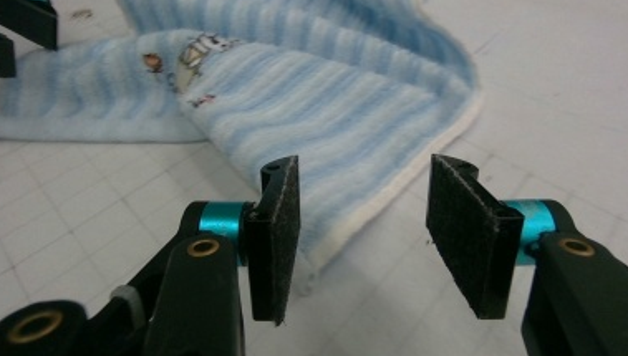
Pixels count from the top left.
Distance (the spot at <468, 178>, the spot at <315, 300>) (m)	0.08
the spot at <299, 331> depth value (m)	0.13
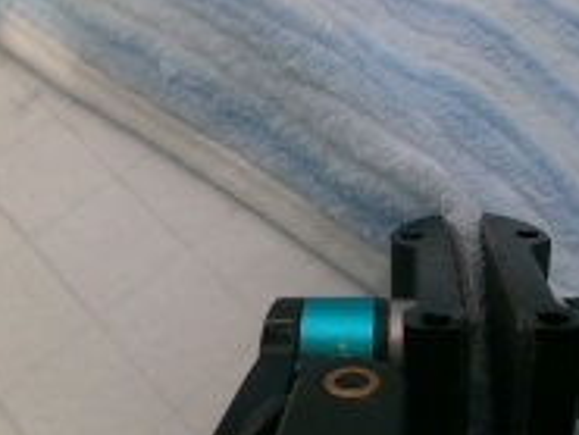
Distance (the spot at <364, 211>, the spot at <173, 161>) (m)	0.05
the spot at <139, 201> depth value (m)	0.14
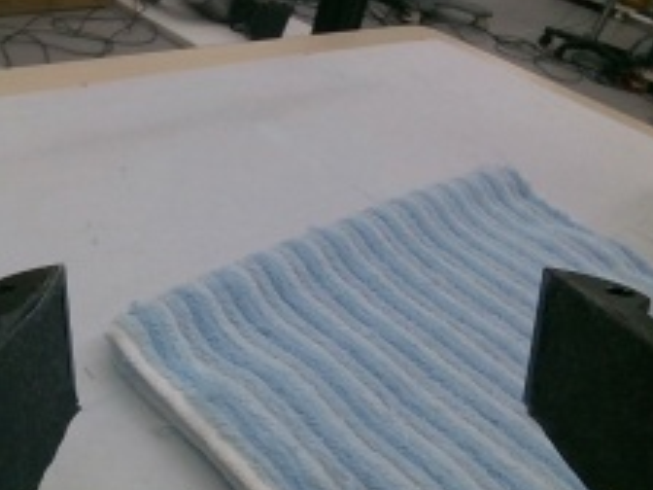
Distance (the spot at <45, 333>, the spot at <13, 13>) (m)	2.40
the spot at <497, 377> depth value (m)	0.25
